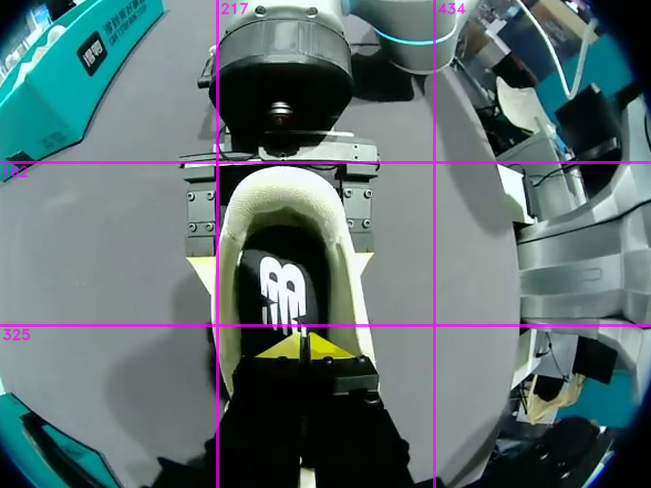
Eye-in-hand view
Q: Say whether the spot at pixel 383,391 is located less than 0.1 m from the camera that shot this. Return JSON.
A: {"answer": false}
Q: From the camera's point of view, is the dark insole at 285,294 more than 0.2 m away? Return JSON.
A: {"answer": false}
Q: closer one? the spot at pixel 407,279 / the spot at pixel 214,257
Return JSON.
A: {"answer": "spot at pixel 214,257"}
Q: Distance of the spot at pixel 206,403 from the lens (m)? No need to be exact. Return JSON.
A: {"answer_m": 0.15}
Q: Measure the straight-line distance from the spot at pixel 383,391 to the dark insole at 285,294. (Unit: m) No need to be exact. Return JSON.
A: {"answer_m": 0.15}
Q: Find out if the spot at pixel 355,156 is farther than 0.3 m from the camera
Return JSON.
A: {"answer": false}
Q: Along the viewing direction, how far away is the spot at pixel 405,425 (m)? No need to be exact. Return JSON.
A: {"answer_m": 0.19}
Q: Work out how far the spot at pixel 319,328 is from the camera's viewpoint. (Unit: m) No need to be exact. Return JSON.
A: {"answer_m": 0.14}
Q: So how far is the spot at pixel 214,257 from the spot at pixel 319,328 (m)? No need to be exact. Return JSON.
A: {"answer_m": 0.08}
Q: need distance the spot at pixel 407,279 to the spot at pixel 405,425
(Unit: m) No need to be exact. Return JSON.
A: {"answer_m": 0.17}
